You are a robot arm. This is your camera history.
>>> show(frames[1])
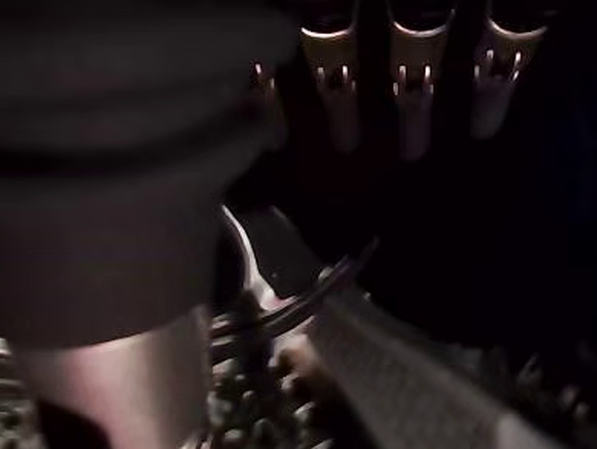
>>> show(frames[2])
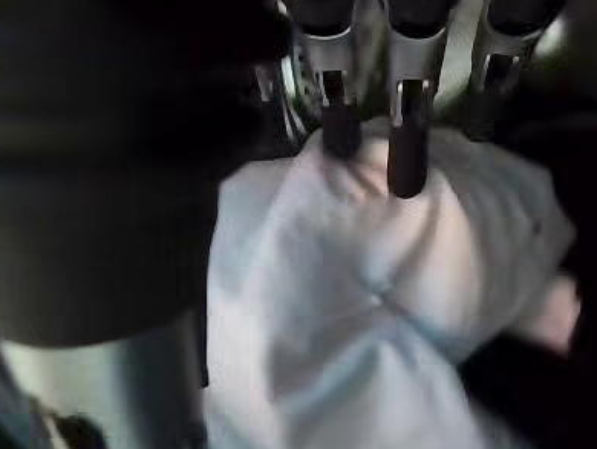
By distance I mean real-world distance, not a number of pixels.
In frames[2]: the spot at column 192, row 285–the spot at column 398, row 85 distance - 8.3 cm.
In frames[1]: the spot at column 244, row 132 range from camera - 6.5 cm.
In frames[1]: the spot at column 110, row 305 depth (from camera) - 6.5 cm.
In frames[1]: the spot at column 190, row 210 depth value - 6.4 cm.
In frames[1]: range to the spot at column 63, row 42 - 4.8 cm.
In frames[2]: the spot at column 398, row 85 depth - 12.7 cm.
